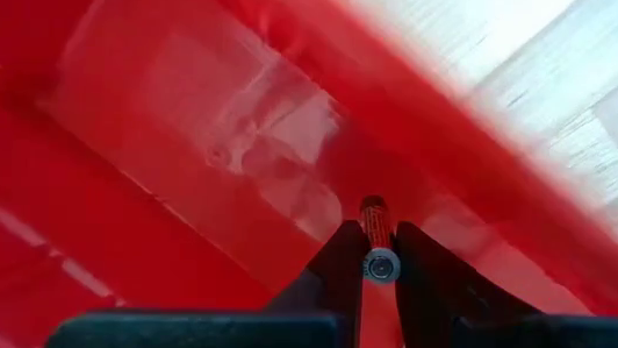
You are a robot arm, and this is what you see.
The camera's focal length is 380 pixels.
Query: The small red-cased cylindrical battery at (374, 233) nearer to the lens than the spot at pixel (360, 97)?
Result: Yes
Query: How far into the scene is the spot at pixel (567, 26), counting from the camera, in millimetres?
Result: About 119 mm.
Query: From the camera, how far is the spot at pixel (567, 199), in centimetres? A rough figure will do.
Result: Somewhere near 13 cm.
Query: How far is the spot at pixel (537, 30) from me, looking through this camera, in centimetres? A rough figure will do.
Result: Somewhere near 12 cm.
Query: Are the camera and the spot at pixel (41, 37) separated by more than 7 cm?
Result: Yes
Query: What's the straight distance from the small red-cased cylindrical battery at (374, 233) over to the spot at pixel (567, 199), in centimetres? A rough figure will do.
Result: Best guess: 8 cm.
